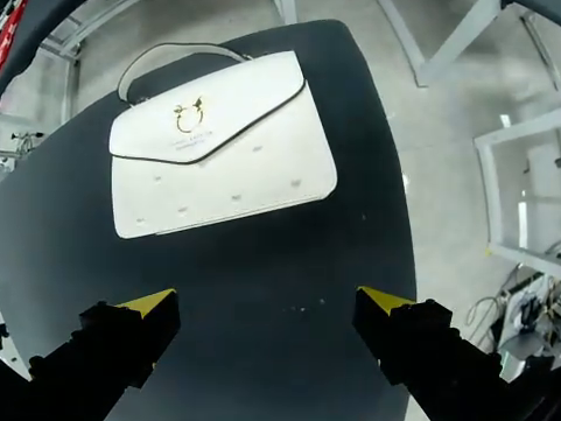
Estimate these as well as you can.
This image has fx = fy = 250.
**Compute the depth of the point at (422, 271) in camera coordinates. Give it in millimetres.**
Maybe 931 millimetres.

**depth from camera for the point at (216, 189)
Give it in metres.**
0.180 metres, roughly.

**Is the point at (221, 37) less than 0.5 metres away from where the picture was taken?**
No.

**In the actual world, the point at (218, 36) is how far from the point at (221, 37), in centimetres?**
About 1.8 centimetres apart.

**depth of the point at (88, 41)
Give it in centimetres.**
It's roughly 108.8 centimetres from the lens.

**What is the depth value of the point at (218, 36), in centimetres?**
It's 97.9 centimetres away.

